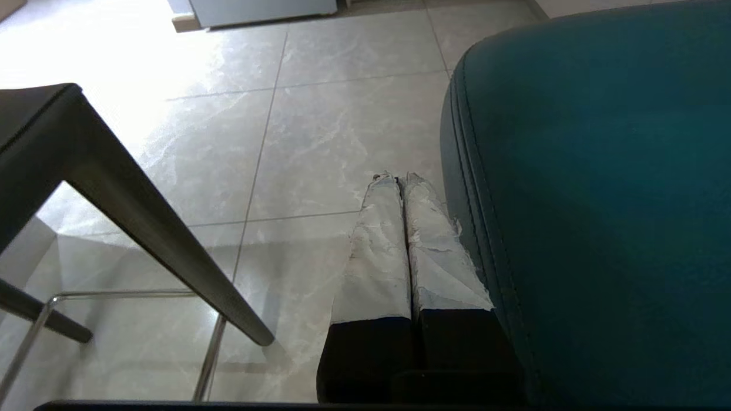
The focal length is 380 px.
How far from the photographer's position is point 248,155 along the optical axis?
3.649 ft

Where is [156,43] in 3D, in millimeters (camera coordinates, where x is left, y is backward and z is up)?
(856, -1558, 665)

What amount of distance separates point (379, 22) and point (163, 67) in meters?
0.861

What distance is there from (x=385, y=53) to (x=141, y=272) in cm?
107.6

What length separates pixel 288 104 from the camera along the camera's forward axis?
125.5cm

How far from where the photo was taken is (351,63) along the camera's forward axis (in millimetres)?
1392

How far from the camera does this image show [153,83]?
138.0cm

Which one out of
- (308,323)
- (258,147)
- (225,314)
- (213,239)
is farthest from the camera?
(258,147)

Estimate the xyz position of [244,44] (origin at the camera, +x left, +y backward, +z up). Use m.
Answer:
(0.479, -1.515, 0.639)

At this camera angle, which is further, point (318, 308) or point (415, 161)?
point (415, 161)

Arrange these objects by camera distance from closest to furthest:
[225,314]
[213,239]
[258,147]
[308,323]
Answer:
[225,314], [308,323], [213,239], [258,147]

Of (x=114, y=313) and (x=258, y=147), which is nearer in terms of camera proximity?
(x=114, y=313)

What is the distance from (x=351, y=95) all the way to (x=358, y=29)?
0.448m

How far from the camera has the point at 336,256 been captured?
34.18 inches

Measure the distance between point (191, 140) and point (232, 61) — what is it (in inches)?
16.90

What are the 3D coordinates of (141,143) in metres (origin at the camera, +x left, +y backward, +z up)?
(0.693, -1.175, 0.191)

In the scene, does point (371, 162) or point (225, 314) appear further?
point (371, 162)

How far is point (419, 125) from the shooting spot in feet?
3.796

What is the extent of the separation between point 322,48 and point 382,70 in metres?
0.283

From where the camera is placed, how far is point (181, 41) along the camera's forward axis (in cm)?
154.3

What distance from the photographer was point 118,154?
14.16 inches

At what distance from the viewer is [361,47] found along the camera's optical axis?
145.8cm

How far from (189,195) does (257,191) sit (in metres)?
0.186
